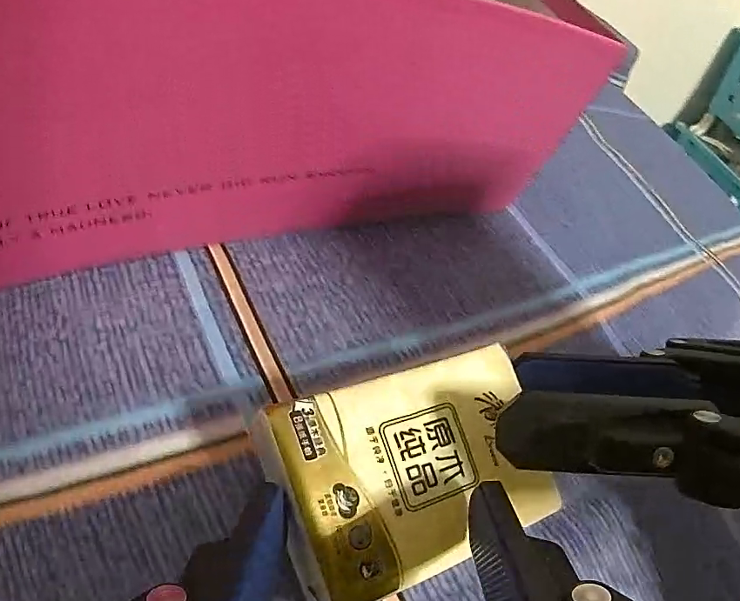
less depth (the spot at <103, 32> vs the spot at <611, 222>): the spot at <103, 32>
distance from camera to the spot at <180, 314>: 17 cm
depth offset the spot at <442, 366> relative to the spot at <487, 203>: -11 cm
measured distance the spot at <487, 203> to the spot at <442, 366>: 14 cm
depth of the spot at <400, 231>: 22 cm
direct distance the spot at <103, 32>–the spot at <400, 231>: 15 cm
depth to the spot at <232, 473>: 14 cm
